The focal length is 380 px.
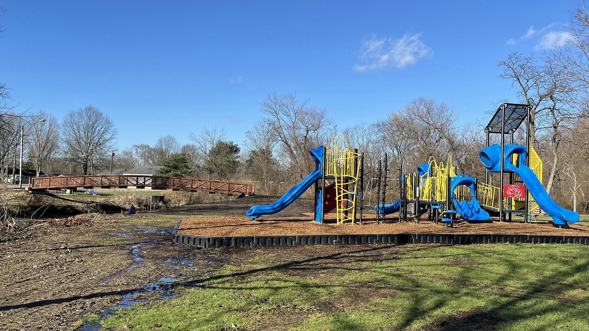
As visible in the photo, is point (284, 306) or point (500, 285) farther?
point (500, 285)

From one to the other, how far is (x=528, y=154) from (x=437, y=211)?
182 inches

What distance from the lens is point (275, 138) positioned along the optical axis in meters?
39.8

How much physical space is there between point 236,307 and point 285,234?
5867 mm

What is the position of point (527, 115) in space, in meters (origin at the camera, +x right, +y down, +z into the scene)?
(9.50, -2.04, 15.52)

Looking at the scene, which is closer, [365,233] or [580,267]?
[580,267]

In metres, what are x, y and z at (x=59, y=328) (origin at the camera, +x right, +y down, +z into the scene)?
(-2.70, 1.87, 4.39)

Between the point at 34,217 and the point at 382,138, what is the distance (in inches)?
1239

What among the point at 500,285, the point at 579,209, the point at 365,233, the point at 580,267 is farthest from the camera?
the point at 579,209

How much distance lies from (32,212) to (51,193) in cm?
831

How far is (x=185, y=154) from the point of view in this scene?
2085 inches

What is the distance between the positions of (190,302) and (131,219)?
13651mm

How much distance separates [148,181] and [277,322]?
29621 millimetres

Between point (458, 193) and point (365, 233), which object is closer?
point (365, 233)

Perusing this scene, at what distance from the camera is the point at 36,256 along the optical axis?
8.52 metres

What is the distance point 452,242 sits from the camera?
35.0 ft

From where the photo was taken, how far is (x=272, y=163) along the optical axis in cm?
4238

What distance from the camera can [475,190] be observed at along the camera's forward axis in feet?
52.6

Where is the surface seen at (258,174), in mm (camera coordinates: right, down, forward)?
(-3998, 1029, 41938)

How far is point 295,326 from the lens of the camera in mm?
4387

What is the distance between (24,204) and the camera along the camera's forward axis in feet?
81.3

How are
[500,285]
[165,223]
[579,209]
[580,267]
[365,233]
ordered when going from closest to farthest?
[500,285] → [580,267] → [365,233] → [165,223] → [579,209]

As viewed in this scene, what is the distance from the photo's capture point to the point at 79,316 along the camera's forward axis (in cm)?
476
